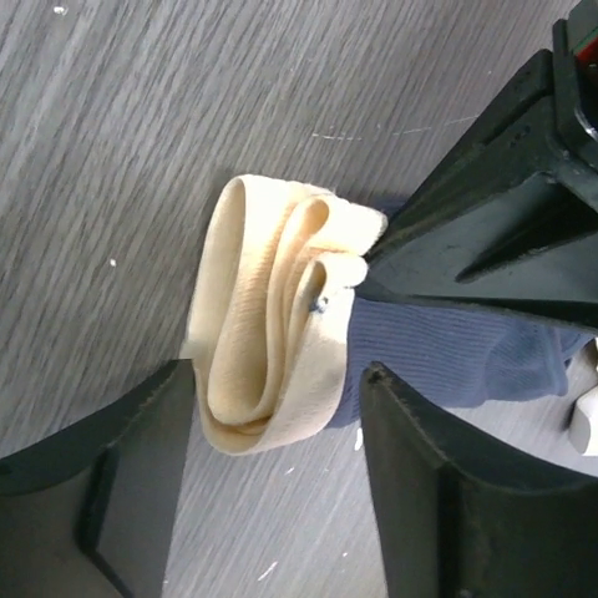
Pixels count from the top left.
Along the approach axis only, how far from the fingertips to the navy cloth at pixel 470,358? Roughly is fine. 3 cm in the pointing direction.
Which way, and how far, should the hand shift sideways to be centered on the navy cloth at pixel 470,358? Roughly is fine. That's 7 cm to the right.
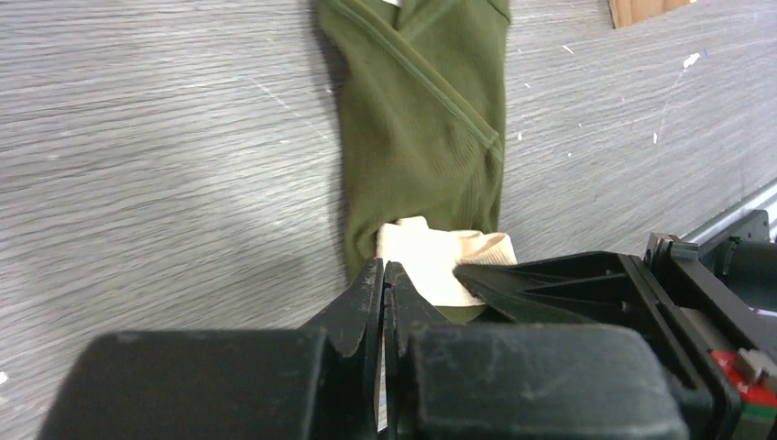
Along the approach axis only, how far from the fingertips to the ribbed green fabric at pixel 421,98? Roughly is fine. 9 cm in the pointing direction.
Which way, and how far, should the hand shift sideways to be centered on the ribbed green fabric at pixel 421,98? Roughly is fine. That's 2 cm to the right.
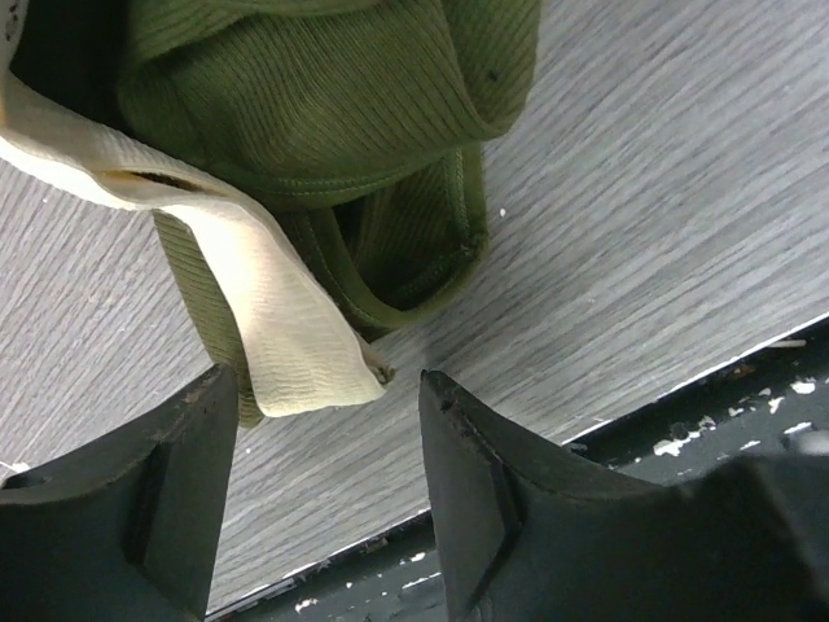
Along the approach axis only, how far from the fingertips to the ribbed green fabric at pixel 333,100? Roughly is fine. 1 cm in the pointing direction.
